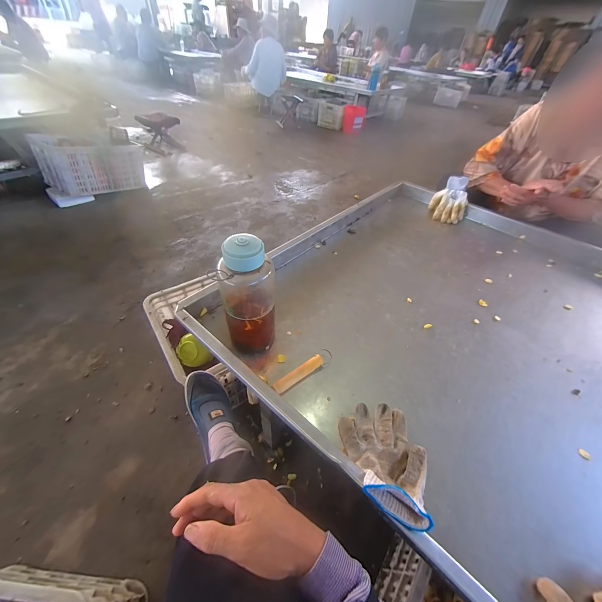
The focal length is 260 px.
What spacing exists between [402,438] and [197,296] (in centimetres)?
48.9

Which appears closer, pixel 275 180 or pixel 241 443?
pixel 241 443

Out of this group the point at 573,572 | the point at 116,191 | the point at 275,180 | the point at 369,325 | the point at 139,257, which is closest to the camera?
the point at 573,572

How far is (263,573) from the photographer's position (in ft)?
0.714

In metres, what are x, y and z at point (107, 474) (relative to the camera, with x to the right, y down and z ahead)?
(-0.512, 0.459, 0.683)

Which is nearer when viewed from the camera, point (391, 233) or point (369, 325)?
point (369, 325)

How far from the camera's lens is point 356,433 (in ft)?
1.426

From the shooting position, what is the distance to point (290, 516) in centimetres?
24.6

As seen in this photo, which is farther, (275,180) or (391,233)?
(275,180)

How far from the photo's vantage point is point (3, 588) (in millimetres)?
377

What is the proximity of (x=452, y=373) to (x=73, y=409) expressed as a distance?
1.067 metres

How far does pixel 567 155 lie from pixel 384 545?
1.338 meters

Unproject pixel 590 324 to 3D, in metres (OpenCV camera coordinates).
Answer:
(0.745, 0.062, 0.665)

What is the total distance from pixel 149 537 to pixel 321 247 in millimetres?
883

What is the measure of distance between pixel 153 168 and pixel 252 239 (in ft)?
8.394

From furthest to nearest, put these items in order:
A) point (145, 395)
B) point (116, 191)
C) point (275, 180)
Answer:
1. point (275, 180)
2. point (116, 191)
3. point (145, 395)

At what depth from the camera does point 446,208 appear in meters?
0.989

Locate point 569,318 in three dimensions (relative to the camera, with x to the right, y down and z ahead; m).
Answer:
(0.701, 0.046, 0.675)

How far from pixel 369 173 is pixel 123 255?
2.074 meters

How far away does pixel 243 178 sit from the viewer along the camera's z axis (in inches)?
84.47

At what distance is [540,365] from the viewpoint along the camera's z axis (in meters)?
0.564

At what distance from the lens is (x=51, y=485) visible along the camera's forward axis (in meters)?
0.662

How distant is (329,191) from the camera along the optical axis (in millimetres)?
2070
